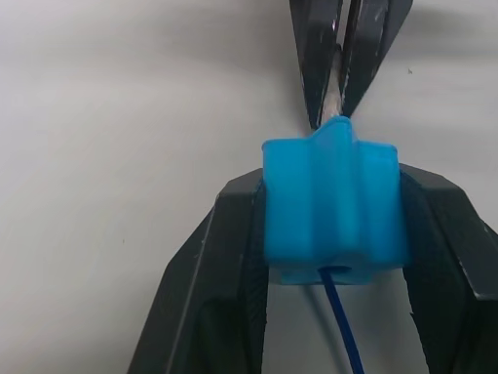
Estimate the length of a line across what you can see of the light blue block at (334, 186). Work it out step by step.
Real size ~ 3.9 cm
Edge pixels: (334, 117), (336, 283)
Apparent size = sqrt((336 - 334)**2 + (283 - 117)**2) = 166 px
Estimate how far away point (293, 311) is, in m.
0.09
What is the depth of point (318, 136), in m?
0.09
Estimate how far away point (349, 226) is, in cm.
7.6
